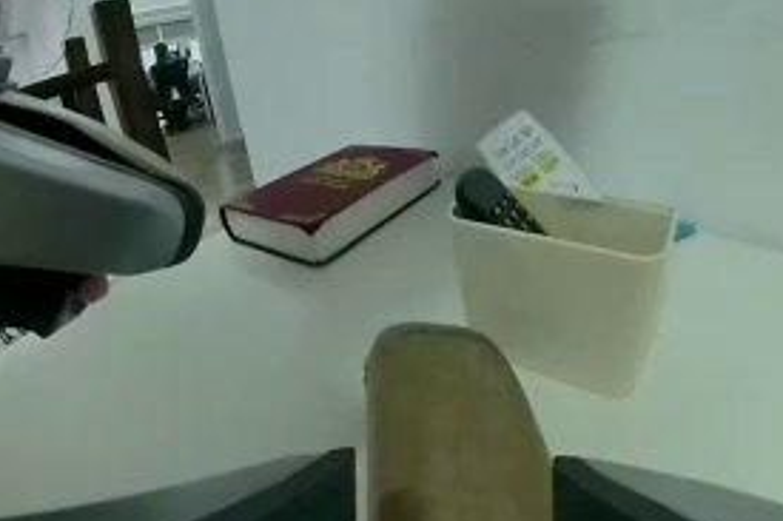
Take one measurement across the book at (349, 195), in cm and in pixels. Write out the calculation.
Real size ~ 23.2 cm
Edge pixels: (249, 246), (435, 153)
Apparent size = sqrt((435 - 249)**2 + (246 - 153)**2) = 208 px
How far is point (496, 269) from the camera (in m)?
0.231
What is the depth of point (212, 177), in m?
3.177
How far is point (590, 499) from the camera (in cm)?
8.0
